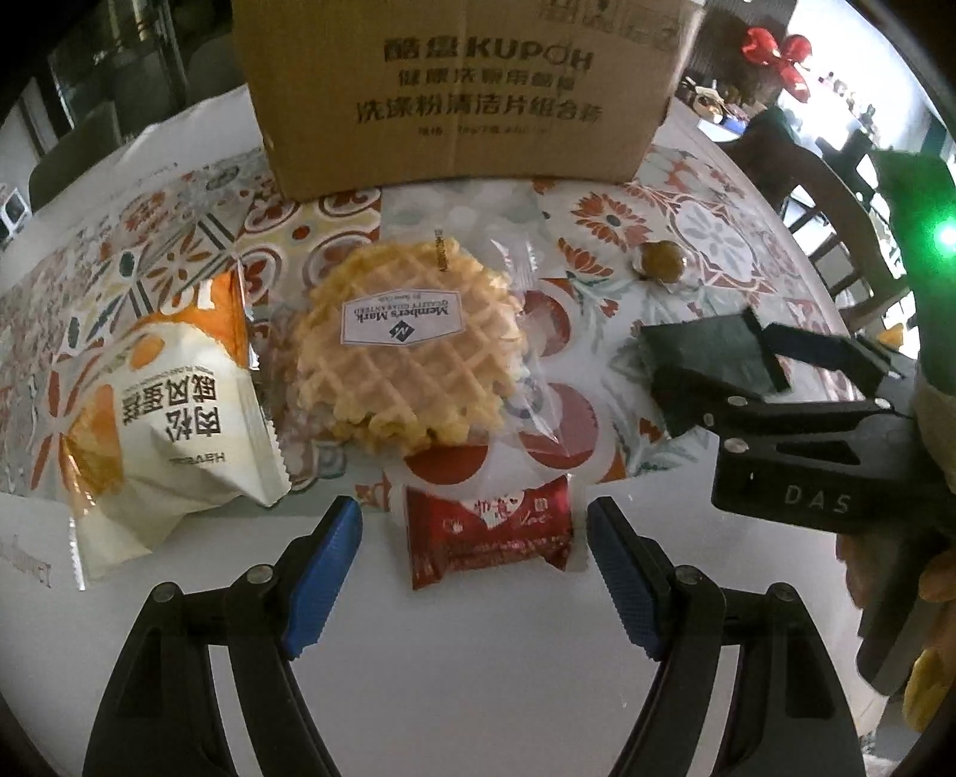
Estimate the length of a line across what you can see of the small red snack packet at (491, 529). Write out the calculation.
Actual size ≈ 5.3 cm
Edge pixels: (407, 539), (573, 520)
Size in the image = √((573 - 407)² + (539 - 520)²) = 167 px
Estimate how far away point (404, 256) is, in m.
0.131
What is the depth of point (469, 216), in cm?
18.0
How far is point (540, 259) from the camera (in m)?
0.172
